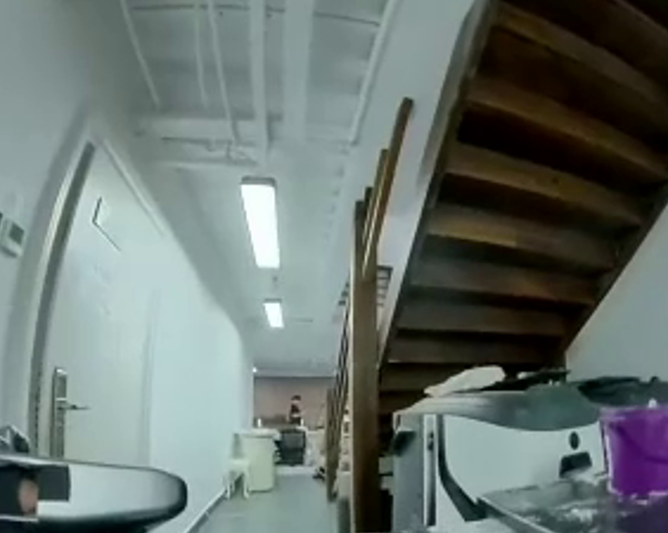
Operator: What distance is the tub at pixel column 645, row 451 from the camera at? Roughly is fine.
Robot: 0.4 meters.
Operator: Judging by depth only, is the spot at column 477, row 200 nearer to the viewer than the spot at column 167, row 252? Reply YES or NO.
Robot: YES.
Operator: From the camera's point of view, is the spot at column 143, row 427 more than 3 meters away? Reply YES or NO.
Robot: NO.
